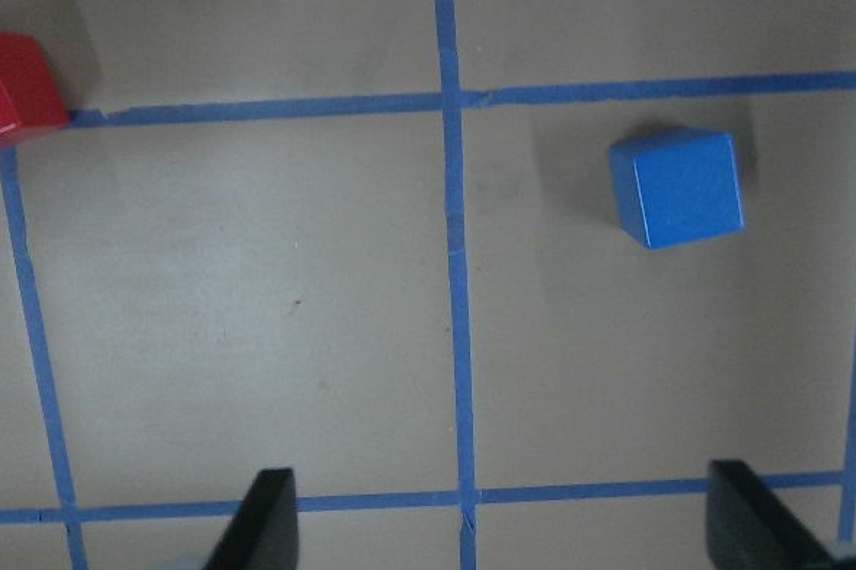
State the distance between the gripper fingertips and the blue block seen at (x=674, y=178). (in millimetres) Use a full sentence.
The separation between the fingertips and the blue block seen at (x=674, y=178) measures 213 mm.
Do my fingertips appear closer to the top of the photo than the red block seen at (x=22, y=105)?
No.
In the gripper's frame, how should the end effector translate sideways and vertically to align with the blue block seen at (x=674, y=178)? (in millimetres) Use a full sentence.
The in-plane displacement from the gripper axis to the blue block seen at (x=674, y=178) amounts to 98 mm to the right and 66 mm up.
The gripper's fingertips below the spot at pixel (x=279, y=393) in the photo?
Yes.
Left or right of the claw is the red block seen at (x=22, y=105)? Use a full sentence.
To grasp the red block seen at (x=22, y=105), the jaws have to slide left.
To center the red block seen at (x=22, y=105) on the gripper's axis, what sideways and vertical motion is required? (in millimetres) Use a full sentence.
The sideways and vertical offset from the gripper's axis to the red block seen at (x=22, y=105) is 218 mm to the left and 102 mm up.
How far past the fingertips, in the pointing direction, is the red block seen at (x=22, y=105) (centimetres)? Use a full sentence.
In the pointing direction, the distance still to close between the jaws and the red block seen at (x=22, y=105) is 17.8 cm.
